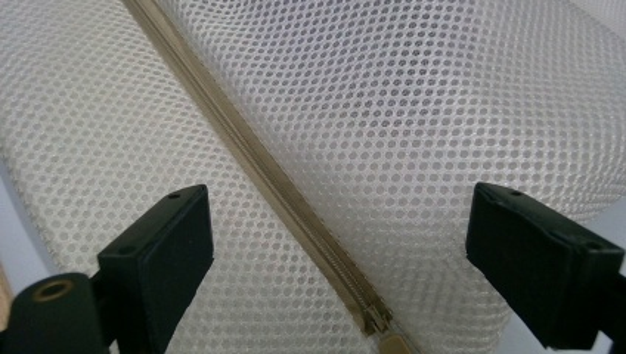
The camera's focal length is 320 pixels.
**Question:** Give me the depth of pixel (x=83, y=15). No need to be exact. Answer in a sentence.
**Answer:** The photo places pixel (x=83, y=15) at a depth of 186 mm.

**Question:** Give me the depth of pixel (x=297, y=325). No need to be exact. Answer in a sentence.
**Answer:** The photo places pixel (x=297, y=325) at a depth of 134 mm.

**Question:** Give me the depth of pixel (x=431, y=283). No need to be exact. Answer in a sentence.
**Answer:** The photo places pixel (x=431, y=283) at a depth of 124 mm.

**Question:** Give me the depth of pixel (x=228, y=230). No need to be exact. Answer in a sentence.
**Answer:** The photo places pixel (x=228, y=230) at a depth of 145 mm.

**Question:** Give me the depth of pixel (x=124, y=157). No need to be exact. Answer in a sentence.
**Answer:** The photo places pixel (x=124, y=157) at a depth of 153 mm.

